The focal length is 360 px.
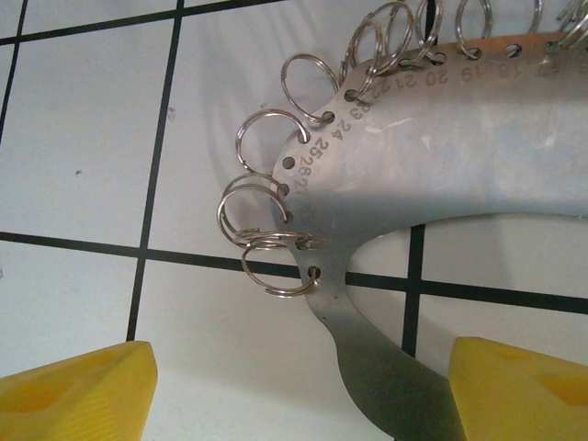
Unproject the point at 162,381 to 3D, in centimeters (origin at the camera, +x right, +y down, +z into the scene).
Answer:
(-4.7, 5.6, 12.9)

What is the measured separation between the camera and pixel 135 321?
137 mm

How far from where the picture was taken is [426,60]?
0.108 m

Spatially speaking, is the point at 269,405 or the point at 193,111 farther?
the point at 193,111

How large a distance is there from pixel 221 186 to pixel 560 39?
0.109 metres

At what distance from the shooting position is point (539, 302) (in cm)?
9.4

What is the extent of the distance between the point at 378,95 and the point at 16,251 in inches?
6.71

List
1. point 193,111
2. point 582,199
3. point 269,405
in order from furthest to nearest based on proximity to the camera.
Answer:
point 193,111
point 269,405
point 582,199

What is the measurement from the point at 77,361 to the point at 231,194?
70 mm

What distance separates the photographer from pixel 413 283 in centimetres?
10.5

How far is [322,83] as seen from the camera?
12.3 cm

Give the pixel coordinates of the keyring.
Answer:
(359, 96)

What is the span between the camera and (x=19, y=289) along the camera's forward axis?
0.526 feet

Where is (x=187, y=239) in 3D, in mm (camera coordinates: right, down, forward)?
(-39, 6, 133)

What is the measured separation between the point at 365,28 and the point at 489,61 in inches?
1.65

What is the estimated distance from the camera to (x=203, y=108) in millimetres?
139

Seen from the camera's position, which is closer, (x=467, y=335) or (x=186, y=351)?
(x=467, y=335)

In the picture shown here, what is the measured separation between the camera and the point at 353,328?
10.8cm
